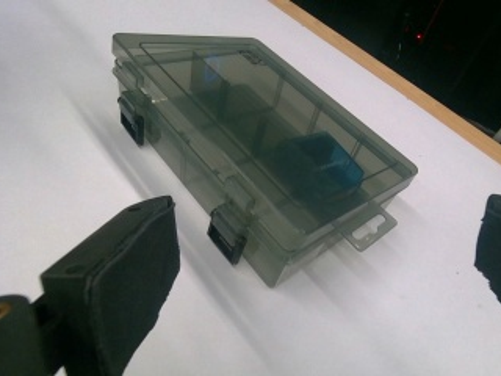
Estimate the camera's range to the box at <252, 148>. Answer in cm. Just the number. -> 27.2
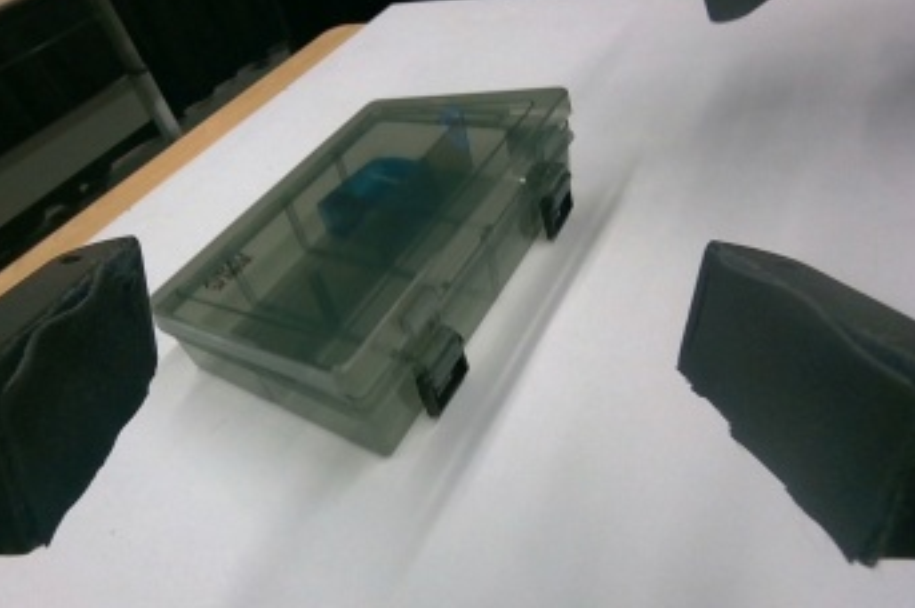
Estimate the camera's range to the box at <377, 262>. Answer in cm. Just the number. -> 30.4
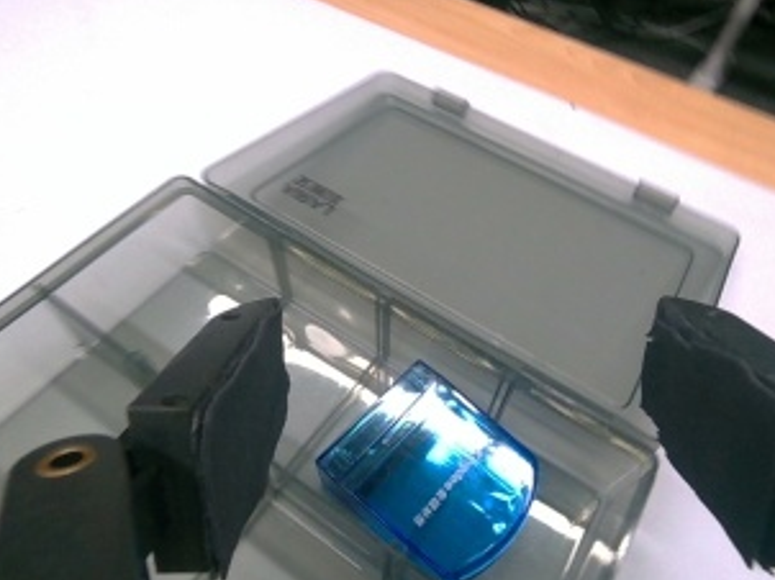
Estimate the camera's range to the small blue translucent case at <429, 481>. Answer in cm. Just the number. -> 17.1
